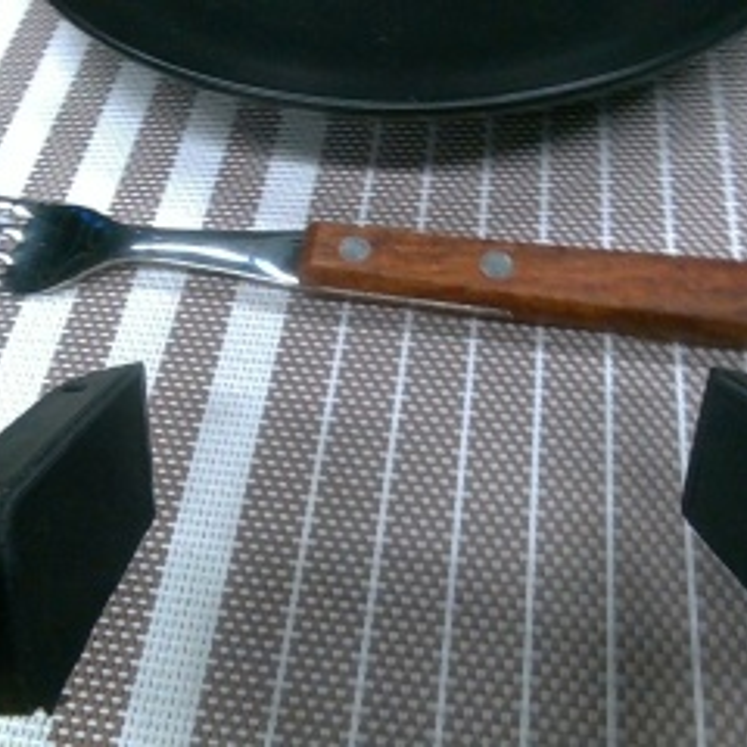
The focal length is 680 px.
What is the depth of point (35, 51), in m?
0.177
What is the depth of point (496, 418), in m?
0.124
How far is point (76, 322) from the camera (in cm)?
13.9
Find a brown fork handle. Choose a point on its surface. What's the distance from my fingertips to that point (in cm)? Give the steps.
Where the fingertips would meet: at (404, 412), depth ≈ 11.2 cm
Brown fork handle: at (661, 297), depth ≈ 12.1 cm
Ahead = object depth - fingertip depth = 12.1 - 11.2 = 0.9 cm
Right of the fingertips ≈ 4.7 cm
Down from the fingertips ≈ -2.0 cm
Distance = √(ahead² + right² + down²) = √(0.9² + 4.7² + (-2.0)²) = 5.2 cm
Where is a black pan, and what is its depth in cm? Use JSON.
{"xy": [343, 54], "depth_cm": 14.9}
